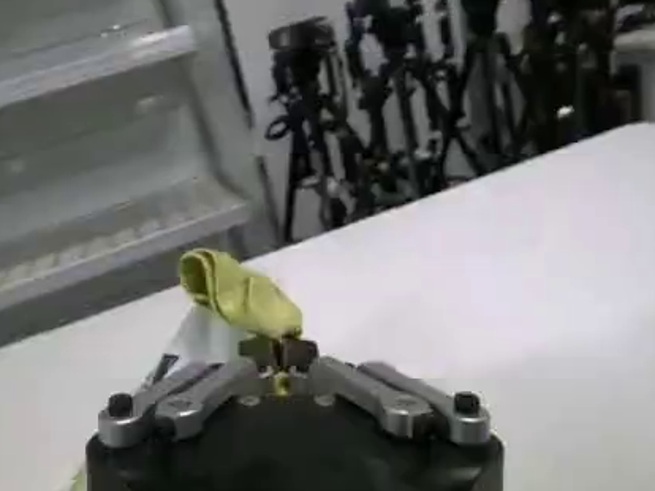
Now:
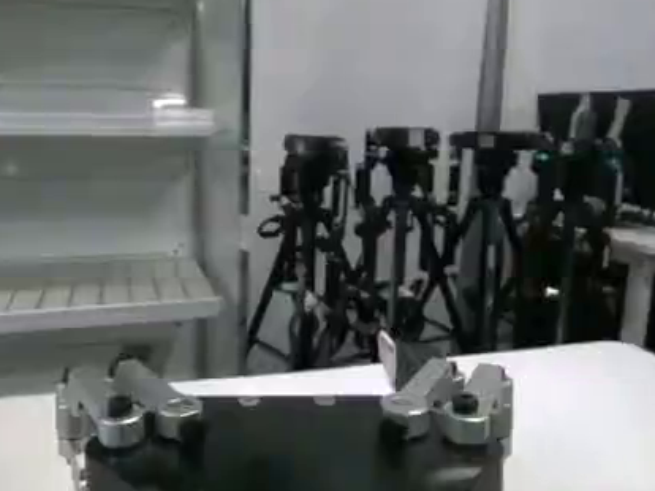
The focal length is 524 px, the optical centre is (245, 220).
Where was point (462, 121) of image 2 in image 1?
out of view
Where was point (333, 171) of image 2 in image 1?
[322, 54]
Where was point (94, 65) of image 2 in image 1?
[61, 19]
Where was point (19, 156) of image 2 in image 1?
[21, 128]
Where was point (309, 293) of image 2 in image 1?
[330, 179]
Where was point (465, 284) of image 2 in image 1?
[480, 131]
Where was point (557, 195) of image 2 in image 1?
[553, 17]
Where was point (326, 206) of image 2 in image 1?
[325, 91]
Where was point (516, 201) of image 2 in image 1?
[512, 34]
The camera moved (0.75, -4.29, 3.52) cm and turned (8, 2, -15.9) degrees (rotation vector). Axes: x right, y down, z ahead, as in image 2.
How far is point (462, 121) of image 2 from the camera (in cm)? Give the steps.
Same point in image 1: out of view, so can't triangulate
Depth by eye ≈ 180.7 cm
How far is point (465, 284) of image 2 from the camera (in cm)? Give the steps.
Same point in image 1: (480, 131)
Lens distortion: small
Without the rotation = (480, 131) rotated by (-8, -2, 15.9) degrees = (462, 268)
Parallax in y = 268 − 284 = -16 px
Pixels from centre = 268 − 220 = 48 px
Depth = (focal length × move down − pixels from centre × move ahead) / parallax = (524 × (-4.29) − 48 × 3.52) / (-16) = (-2247.96 − 168.96) / (-16) = -2416.92 / (-16) = 151.1 cm
